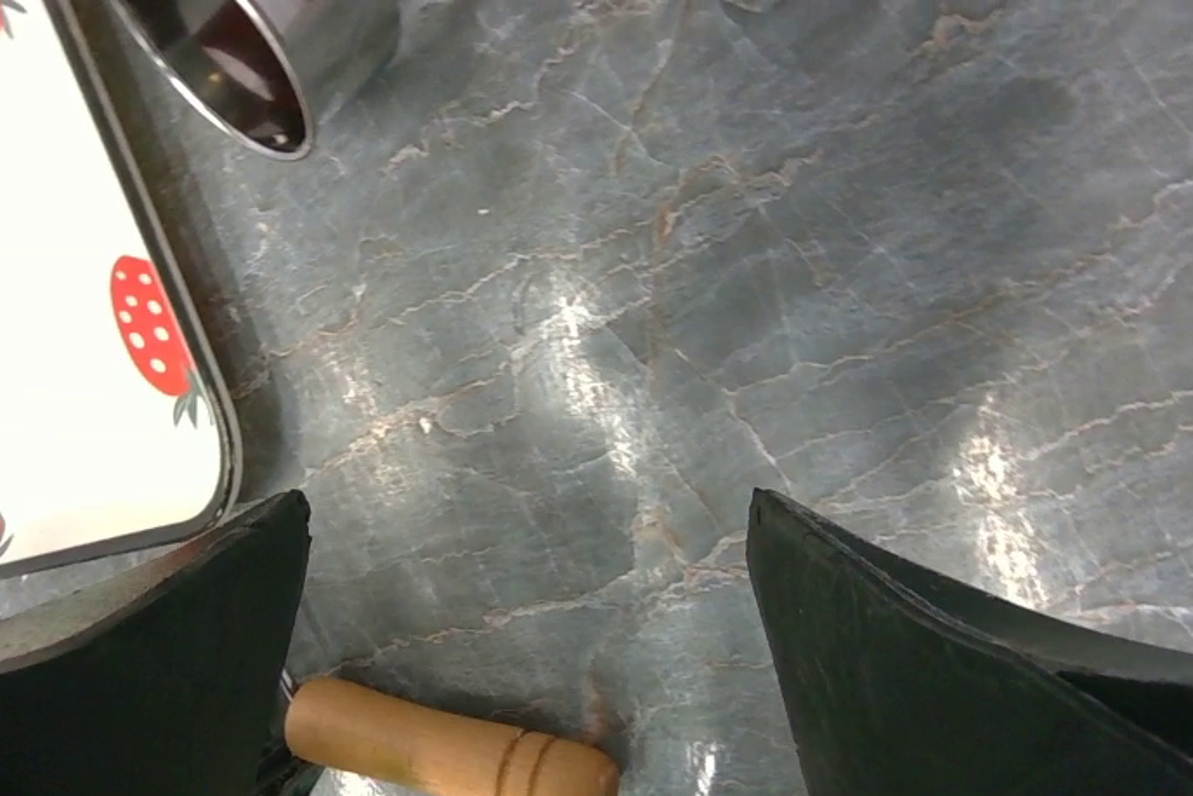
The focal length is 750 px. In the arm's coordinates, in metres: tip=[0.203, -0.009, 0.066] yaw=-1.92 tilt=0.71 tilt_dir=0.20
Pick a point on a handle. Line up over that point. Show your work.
Handle: pixel (528, 779)
Going straight down, the gripper lands at: (622, 419)
Error right in the picture ≈ -0.019 m
Error up in the picture ≈ -0.108 m
Picture right, in the arm's axes = (cos(yaw), sin(yaw)) = (cos(-1.92), sin(-1.92)) = (-0.342, -0.940)
Picture up, in the arm's axes = (-sin(yaw), cos(yaw)) = (0.940, -0.342)
Move = error right * picture right + error up * picture up = -0.019 * (-0.342, -0.940) + (-0.108) * (0.940, -0.342) = (-0.095, 0.055) m
New position = tip + move = (0.203, -0.009) + (-0.095, 0.055) = (0.108, 0.046) m
Distance to move = sqrt((-0.095)^2 + 0.055^2) = 0.110 m
Lined up before moving (within 0.02 m)? 0.110 >= 0.02, so no
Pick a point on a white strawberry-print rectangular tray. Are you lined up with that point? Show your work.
White strawberry-print rectangular tray: pixel (47, 458)
Going straight down, the gripper lands at: (622, 419)
Error right in the picture ≈ -0.250 m
Error up in the picture ≈ -0.046 m
Picture right, in the arm's axes = (cos(yaw), sin(yaw)) = (cos(-1.92), sin(-1.92)) = (-0.342, -0.940)
Picture up, in the arm's axes = (-sin(yaw), cos(yaw)) = (0.940, -0.342)
Move = error right * picture right + error up * picture up = -0.250 * (-0.342, -0.940) + (-0.046) * (0.940, -0.342) = (0.042, 0.251) m
New position = tip + move = (0.203, -0.009) + (0.042, 0.251) = (0.245, 0.242) m
Distance to move = sqrt(0.042^2 + 0.251^2) = 0.254 m
Lined up (within 0.02 m)? 0.254 >= 0.02, so no
